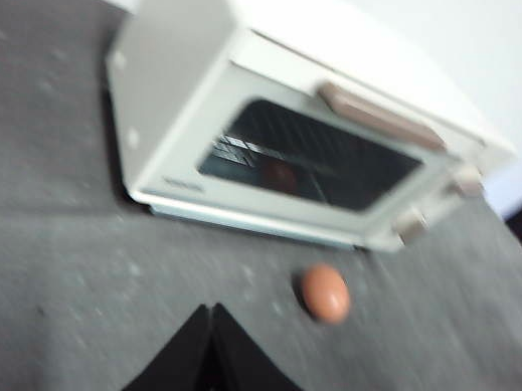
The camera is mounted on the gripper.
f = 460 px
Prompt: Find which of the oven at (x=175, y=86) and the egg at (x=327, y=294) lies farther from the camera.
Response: the egg

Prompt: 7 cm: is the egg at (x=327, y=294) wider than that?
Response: no

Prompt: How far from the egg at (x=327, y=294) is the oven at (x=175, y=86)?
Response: approx. 24.5 cm

